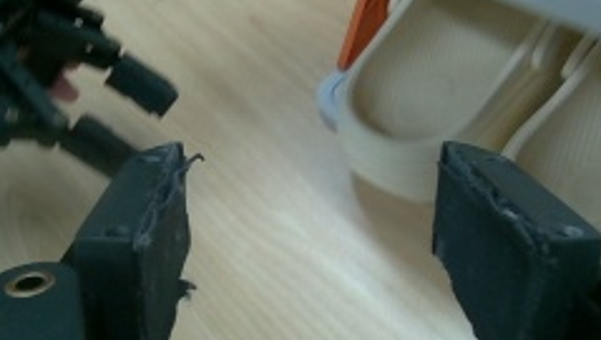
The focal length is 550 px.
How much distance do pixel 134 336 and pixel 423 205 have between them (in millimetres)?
256

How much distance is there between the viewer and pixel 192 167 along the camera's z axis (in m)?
0.361

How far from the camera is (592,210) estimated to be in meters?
0.248

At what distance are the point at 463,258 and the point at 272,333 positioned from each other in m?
0.214

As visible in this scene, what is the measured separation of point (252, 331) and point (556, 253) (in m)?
0.242

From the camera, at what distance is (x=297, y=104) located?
1.217ft

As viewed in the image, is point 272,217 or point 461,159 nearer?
point 461,159

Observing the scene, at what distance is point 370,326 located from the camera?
0.927ft

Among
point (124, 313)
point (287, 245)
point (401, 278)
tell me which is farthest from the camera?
point (287, 245)

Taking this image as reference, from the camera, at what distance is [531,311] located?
0.075 metres

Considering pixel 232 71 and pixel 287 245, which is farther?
pixel 232 71

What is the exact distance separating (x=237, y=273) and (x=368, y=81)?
5.11 inches

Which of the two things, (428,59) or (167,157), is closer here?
(167,157)

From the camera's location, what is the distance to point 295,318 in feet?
0.960

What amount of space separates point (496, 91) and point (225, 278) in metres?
0.175

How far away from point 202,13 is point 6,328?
415 mm

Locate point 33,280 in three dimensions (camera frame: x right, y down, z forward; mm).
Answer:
(-34, 14, 68)

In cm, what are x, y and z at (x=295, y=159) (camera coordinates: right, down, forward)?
(-0.4, -0.7, 34.7)

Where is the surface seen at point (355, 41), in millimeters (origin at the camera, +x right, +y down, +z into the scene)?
(35, -82, 351)

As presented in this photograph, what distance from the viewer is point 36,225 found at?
0.365 metres

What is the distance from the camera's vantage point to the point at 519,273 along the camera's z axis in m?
0.077

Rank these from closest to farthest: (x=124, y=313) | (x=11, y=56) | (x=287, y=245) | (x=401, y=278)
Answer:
(x=124, y=313) < (x=11, y=56) < (x=401, y=278) < (x=287, y=245)

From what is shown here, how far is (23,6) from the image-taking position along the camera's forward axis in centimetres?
25.5
